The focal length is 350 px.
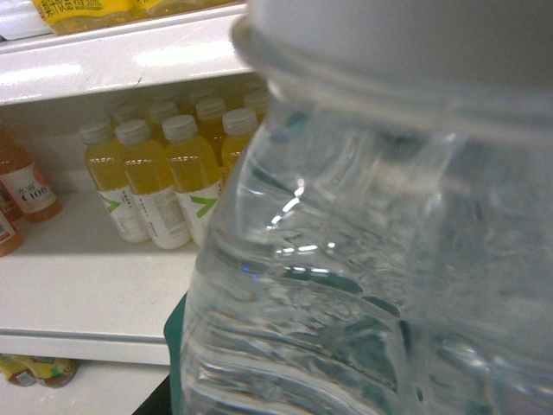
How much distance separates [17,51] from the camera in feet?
0.78

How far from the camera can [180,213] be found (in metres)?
0.49

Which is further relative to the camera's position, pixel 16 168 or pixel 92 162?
pixel 16 168

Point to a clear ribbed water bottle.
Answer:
(346, 285)

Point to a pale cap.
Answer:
[389, 53]

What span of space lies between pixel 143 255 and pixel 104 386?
36.1 cm

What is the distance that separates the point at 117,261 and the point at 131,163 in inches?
6.35

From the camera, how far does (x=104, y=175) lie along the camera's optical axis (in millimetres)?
476

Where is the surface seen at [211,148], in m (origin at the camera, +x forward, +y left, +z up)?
(0.438, 0.091, 0.087)

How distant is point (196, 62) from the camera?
8.09 inches

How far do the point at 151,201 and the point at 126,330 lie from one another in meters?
0.17

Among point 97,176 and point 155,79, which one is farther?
point 97,176

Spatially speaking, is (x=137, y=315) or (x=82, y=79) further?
(x=137, y=315)

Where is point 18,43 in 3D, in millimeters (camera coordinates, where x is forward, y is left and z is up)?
(242, 187, 123)

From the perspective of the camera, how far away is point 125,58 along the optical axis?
218mm

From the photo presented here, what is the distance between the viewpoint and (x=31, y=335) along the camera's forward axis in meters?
0.43

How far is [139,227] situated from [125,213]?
0.03 m

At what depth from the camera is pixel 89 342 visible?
1.349 ft

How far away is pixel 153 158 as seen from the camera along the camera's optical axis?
1.455 feet
